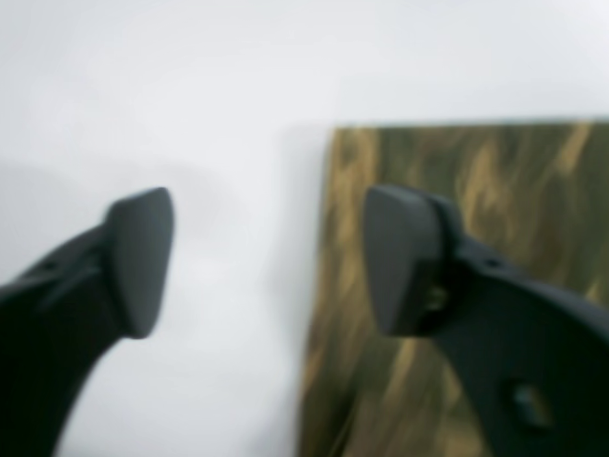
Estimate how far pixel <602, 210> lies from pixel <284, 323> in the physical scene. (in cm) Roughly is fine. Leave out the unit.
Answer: 15
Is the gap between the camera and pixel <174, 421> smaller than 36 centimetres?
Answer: yes
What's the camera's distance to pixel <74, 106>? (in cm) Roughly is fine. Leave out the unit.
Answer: 19
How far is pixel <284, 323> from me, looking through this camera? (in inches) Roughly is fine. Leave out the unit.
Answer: 7
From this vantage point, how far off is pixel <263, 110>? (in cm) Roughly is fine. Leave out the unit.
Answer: 18
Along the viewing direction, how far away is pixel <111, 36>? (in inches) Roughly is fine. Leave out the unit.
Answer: 7
